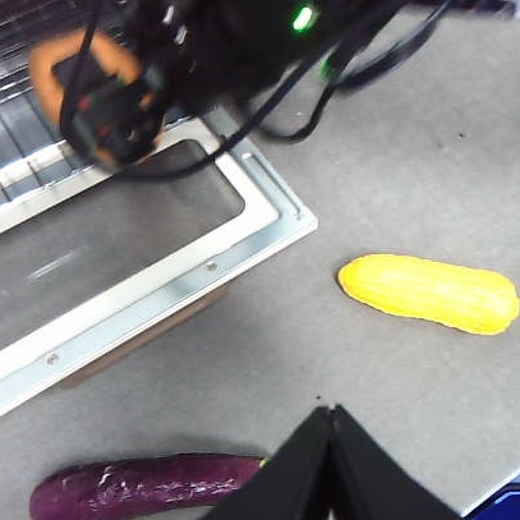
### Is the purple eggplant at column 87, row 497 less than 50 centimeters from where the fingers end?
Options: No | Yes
Yes

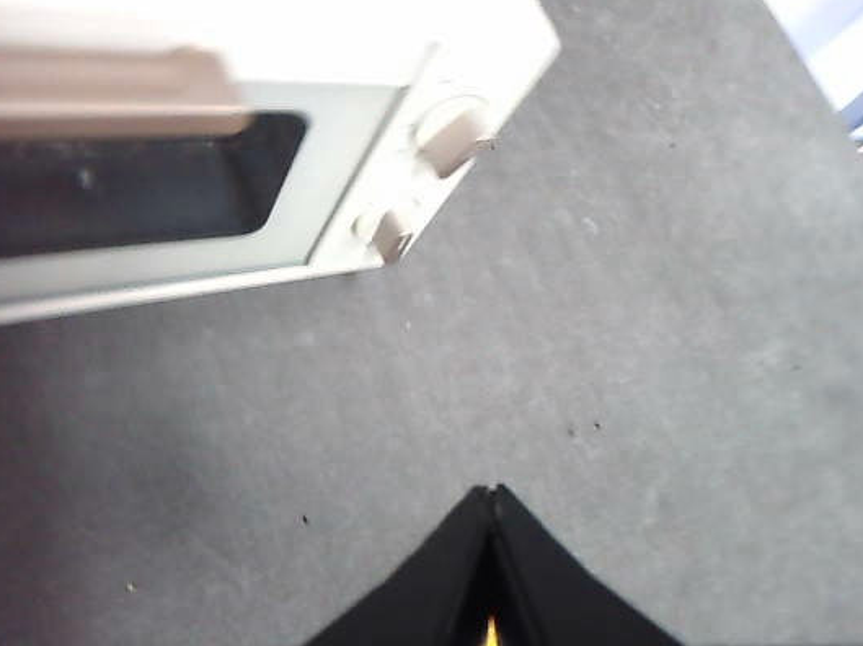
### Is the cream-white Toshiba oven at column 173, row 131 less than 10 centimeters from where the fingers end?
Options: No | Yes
No

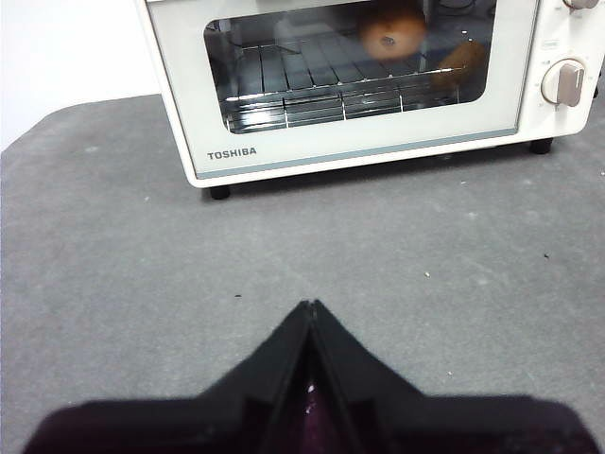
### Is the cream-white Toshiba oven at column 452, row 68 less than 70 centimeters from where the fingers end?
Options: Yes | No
Yes

